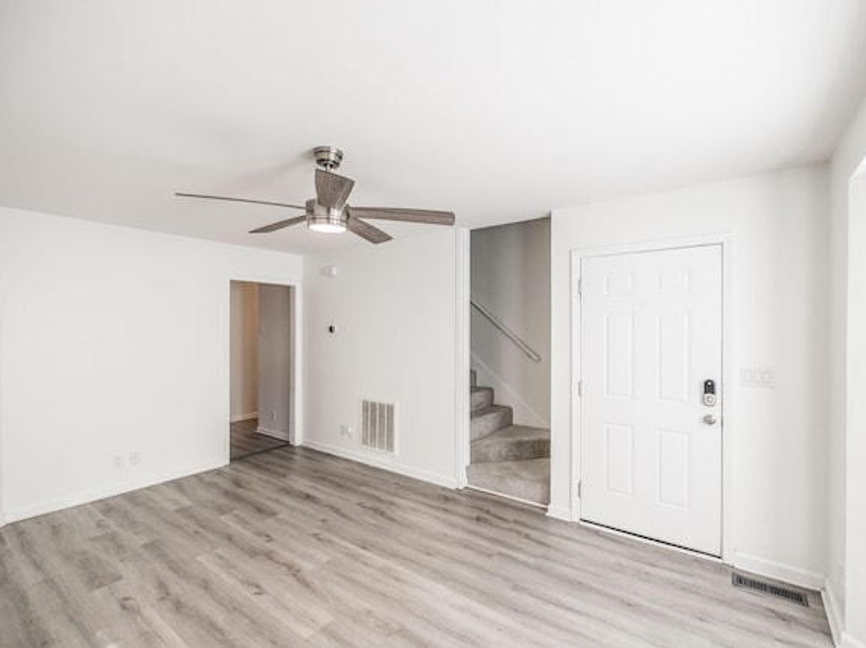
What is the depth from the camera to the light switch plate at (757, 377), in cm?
254.1
